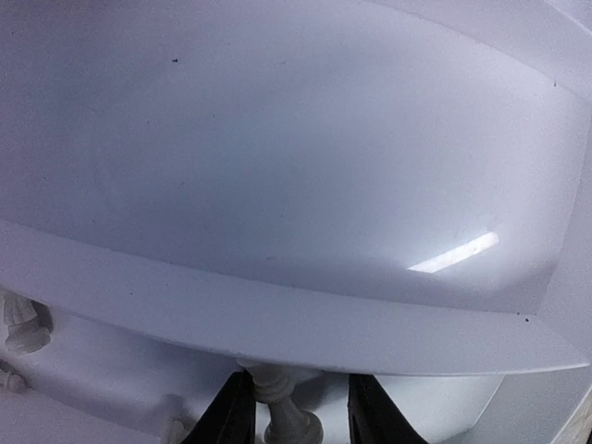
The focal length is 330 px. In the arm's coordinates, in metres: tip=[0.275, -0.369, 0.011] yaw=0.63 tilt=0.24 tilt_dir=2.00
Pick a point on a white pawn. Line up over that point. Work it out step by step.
White pawn: at (292, 425)
Where the gripper would land: (300, 381)
Error right in the image ≈ -0.003 m
Error up in the image ≈ -0.013 m
Image right, in the arm's axes = (cos(yaw), sin(yaw)) = (cos(0.63), sin(0.63)) = (0.808, 0.589)
Image up, in the arm's axes = (-sin(yaw), cos(yaw)) = (-0.589, 0.808)
Move = error right × image right + error up × image up = -0.003 × (0.808, 0.589) + (-0.013) × (-0.589, 0.808) = (0.005, -0.012) m
Target = tip + move = (0.275, -0.369) + (0.005, -0.012) = (0.280, -0.381) m
Length of the move = √(0.005² + (-0.012)²) = 0.013 m
Lined up already (within 0.02 m)? 0.013 < 0.02, so yes
